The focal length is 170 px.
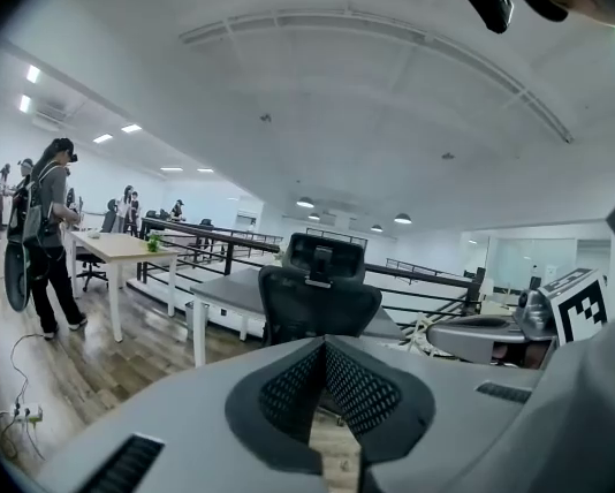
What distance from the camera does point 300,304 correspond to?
2.310 feet

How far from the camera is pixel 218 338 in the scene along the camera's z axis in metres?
1.54

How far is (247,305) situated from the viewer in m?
0.83

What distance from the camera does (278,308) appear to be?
738mm

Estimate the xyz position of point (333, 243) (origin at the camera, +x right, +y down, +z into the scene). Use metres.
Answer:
(0.091, -0.010, 0.604)

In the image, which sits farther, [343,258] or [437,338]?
[343,258]

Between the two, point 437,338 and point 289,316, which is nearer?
point 437,338

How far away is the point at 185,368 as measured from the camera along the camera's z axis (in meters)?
1.04

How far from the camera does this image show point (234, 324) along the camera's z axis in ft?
5.64

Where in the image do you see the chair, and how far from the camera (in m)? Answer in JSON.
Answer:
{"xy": [320, 301], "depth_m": 0.672}

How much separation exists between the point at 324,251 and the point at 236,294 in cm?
64.8

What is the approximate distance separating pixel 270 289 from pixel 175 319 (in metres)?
1.67

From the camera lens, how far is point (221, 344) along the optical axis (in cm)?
145.8

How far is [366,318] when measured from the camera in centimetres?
65.5

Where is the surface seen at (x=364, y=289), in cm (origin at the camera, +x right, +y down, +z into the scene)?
(21.1, 16.3, 61.5)

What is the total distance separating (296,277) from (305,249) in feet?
0.36

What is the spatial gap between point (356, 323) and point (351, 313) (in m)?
0.06

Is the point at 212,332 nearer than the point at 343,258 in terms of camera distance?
No
